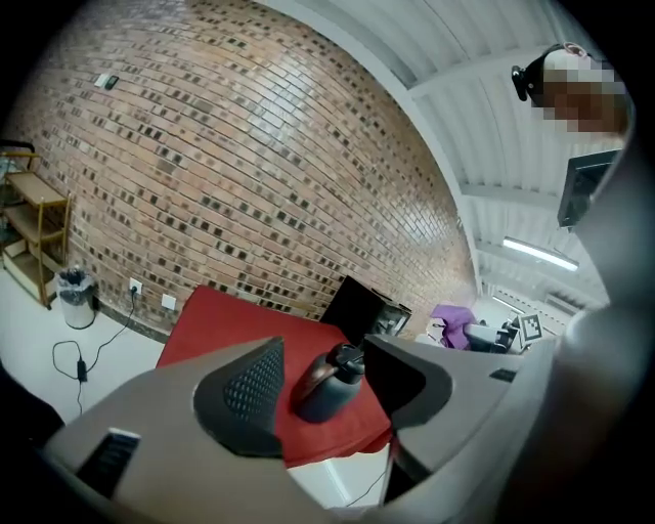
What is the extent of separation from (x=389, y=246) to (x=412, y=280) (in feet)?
2.25

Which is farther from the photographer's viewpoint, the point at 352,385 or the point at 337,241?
the point at 337,241

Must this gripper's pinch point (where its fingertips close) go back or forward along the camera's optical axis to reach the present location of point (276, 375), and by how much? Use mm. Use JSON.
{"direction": "back", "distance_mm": 30}

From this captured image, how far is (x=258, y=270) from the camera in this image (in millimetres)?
880

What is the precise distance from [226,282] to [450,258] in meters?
2.76

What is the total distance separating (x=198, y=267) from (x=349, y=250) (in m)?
0.97

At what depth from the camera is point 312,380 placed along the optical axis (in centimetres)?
27.6

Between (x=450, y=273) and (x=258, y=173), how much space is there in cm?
293.4

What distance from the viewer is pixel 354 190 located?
97.5cm

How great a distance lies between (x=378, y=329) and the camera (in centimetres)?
83.8

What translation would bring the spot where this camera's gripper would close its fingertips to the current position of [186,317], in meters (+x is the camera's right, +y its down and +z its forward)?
(-0.426, 0.137, 0.257)

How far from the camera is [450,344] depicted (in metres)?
0.24

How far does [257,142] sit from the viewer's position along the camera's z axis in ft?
2.18

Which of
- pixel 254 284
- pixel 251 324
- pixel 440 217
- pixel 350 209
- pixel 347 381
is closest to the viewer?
pixel 347 381

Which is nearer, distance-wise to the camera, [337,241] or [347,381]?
[347,381]

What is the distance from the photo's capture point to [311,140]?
76.7 cm

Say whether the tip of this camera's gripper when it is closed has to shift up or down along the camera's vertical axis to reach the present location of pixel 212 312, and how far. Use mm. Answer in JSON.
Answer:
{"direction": "down", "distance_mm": 147}

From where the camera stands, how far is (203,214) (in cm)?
66.6

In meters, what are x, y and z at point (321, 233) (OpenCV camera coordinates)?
(-0.002, -0.144, 0.975)

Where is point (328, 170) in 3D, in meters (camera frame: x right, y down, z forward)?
(0.035, -0.520, 0.862)

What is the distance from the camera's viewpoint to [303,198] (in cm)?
85.8

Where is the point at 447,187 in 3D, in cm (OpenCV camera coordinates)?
(147.7, -80.8, 143.1)

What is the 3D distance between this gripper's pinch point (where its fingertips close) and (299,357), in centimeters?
51.9

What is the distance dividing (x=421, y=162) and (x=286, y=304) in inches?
66.00

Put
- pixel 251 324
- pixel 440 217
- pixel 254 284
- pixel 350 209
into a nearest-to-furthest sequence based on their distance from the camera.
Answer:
pixel 251 324 < pixel 254 284 < pixel 350 209 < pixel 440 217

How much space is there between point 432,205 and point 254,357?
6.133ft

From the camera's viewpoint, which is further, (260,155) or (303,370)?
(260,155)
